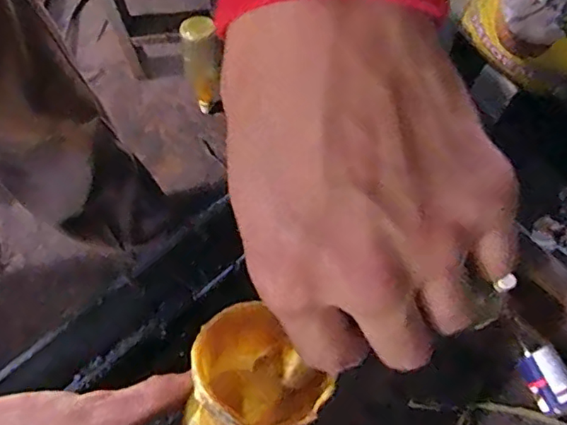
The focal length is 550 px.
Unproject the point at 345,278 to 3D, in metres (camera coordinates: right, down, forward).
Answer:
(0.017, 0.018, 0.150)

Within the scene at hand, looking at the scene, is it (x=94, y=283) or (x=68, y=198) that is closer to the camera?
(x=68, y=198)

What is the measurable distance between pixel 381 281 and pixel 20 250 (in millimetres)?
956

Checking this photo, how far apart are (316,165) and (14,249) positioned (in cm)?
95.9

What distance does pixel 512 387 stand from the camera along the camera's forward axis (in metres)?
0.869

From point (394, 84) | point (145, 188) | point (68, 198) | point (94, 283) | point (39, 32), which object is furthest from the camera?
point (94, 283)

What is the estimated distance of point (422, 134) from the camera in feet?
0.471

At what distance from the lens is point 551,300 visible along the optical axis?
34.66 inches

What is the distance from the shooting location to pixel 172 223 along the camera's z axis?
2.979ft

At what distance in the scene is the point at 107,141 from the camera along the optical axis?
28.29 inches

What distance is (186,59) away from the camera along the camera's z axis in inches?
37.65

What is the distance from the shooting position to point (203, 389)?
0.711 feet

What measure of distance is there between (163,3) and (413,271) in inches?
45.74

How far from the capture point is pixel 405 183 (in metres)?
0.144

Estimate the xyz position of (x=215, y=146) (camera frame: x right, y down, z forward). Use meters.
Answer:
(-0.129, -0.125, 1.042)

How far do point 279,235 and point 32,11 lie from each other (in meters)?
0.464

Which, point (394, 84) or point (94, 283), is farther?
point (94, 283)

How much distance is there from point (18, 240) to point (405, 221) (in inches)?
38.19

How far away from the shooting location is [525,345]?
863 mm

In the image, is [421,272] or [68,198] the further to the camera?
[68,198]

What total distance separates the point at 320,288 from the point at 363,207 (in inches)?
1.02

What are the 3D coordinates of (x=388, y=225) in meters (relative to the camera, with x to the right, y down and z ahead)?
(0.027, 0.003, 0.144)

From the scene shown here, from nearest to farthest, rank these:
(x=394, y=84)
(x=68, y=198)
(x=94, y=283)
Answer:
(x=394, y=84) → (x=68, y=198) → (x=94, y=283)
